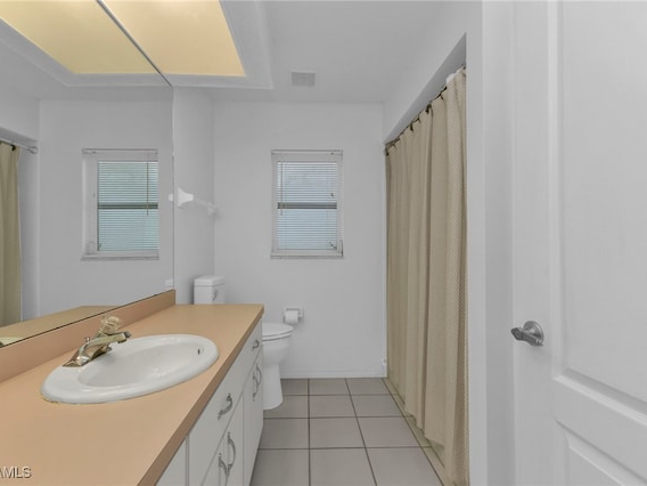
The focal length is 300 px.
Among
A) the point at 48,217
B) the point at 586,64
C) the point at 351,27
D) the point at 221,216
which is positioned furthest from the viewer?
the point at 221,216

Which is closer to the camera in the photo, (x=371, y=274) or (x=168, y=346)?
(x=168, y=346)

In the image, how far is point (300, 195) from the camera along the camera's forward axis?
9.40 feet

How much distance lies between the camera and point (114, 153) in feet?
4.20

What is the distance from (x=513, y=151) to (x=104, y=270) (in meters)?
1.64

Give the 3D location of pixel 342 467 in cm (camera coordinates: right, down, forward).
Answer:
(10, 123, 167)

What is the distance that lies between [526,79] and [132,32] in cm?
180

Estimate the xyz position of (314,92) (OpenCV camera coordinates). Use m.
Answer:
(-0.08, -1.26, 2.56)

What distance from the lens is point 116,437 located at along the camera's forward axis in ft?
1.86

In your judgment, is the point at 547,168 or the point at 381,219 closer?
the point at 547,168

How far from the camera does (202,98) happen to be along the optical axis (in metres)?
2.40

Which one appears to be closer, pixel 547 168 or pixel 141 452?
pixel 141 452

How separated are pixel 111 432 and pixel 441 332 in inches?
60.1

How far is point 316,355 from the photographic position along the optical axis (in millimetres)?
2774

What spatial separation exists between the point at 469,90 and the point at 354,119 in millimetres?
1627

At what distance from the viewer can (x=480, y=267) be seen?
4.00 ft

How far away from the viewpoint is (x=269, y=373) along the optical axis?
2.27 metres

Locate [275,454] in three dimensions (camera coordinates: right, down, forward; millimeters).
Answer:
(-285, 1229, 1766)

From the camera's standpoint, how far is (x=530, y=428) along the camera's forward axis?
3.29 feet

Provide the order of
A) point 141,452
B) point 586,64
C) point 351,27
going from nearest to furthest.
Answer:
point 141,452 < point 586,64 < point 351,27

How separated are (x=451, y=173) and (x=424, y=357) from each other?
3.57ft

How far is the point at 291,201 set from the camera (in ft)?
9.37

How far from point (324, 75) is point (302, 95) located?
0.35 metres
